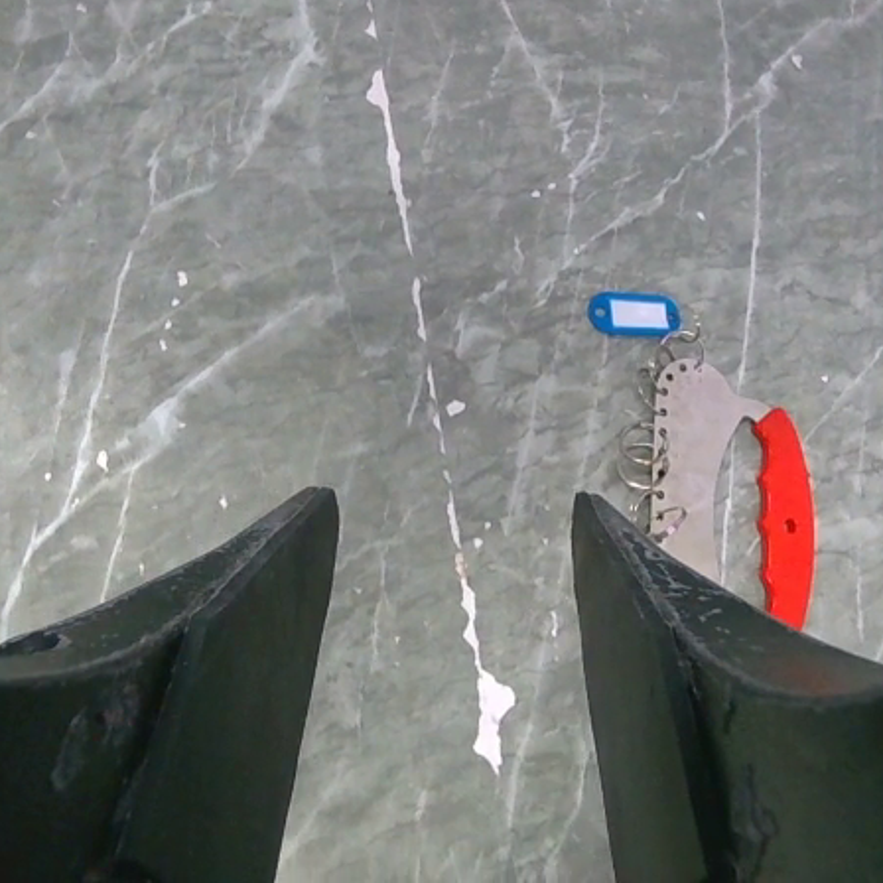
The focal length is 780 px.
Along the image's vertical axis, the blue-tagged key is displaced from the red fob in this direction: up.
In this photo, the way the blue-tagged key must go, left or right, to reach the red fob is right.
